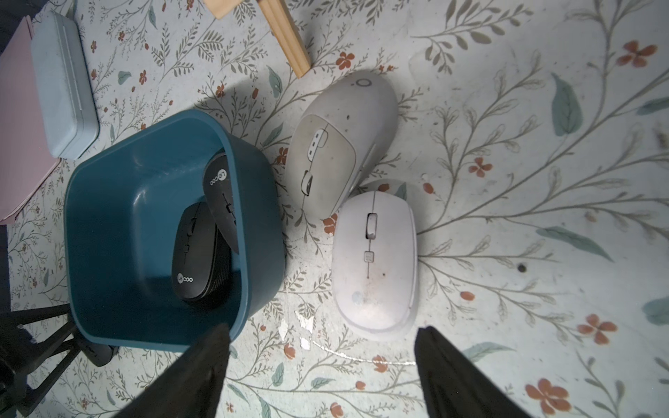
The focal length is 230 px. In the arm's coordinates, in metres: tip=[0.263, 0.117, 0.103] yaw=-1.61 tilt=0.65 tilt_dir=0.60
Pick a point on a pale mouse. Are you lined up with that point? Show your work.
Pale mouse: at (375, 260)
Going straight down, the gripper lands at: (365, 292)
Offset right in the picture ~ 0.006 m
Offset up in the picture ~ 0.019 m
Picture right, in the arm's axes = (cos(yaw), sin(yaw)) = (cos(-1.61), sin(-1.61)) = (-0.039, -0.999)
Picture up, in the arm's axes = (-sin(yaw), cos(yaw)) = (0.999, -0.039)
Move = offset right * picture right + offset up * picture up = 0.006 * (-0.039, -0.999) + 0.019 * (0.999, -0.039) = (0.019, -0.007) m
Goal = tip + move = (0.263, 0.117) + (0.019, -0.007) = (0.282, 0.110) m
Distance to move = sqrt(0.019**2 + (-0.007)**2) = 0.02025 m
Lined up (within 0.02 m)? 0.02025 >= 0.02, so no
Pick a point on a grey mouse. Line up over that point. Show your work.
Grey mouse: at (340, 145)
Going straight down, the gripper lands at: (365, 292)
Offset right in the picture ~ -0.015 m
Offset up in the picture ~ 0.089 m
Picture right, in the arm's axes = (cos(yaw), sin(yaw)) = (cos(-1.61), sin(-1.61)) = (-0.039, -0.999)
Picture up, in the arm's axes = (-sin(yaw), cos(yaw)) = (0.999, -0.039)
Move = offset right * picture right + offset up * picture up = -0.015 * (-0.039, -0.999) + 0.089 * (0.999, -0.039) = (0.089, 0.012) m
Goal = tip + move = (0.263, 0.117) + (0.089, 0.012) = (0.352, 0.129) m
Distance to move = sqrt(0.089**2 + 0.012**2) = 0.090 m
Lined up to begin with (within 0.02 m)? 0.090 >= 0.02, so no
